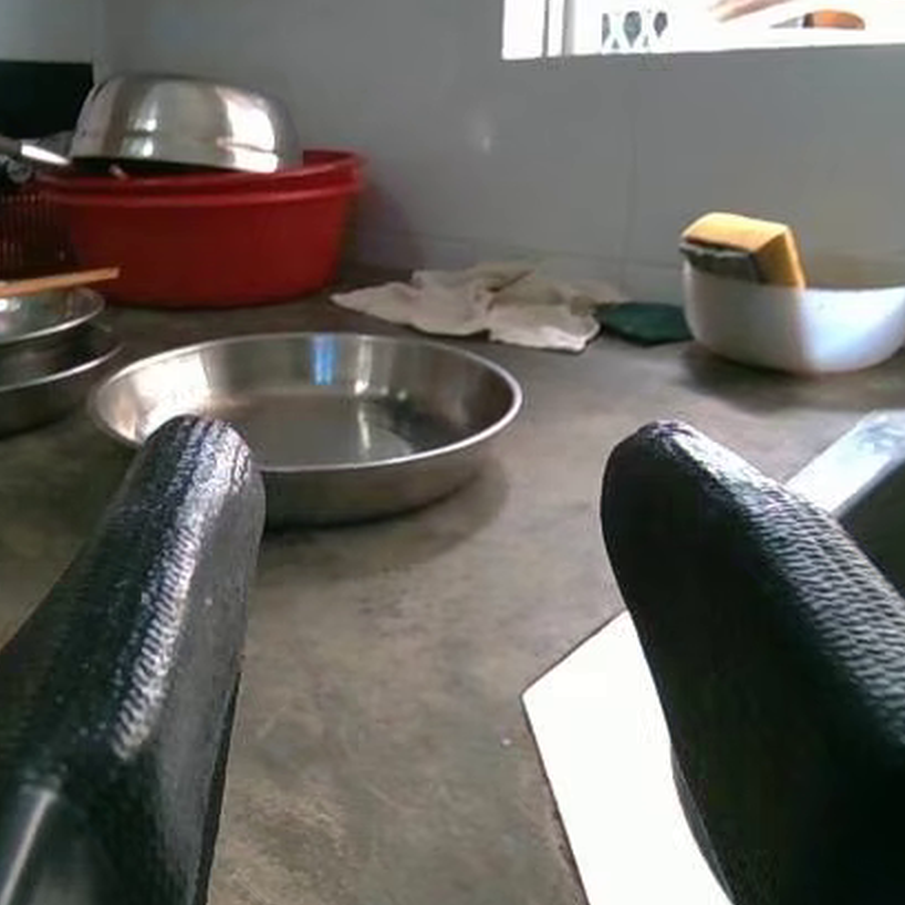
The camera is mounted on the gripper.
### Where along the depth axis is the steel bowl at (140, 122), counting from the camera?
approx. 724 millimetres

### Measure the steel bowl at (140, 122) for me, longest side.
approx. 176 millimetres

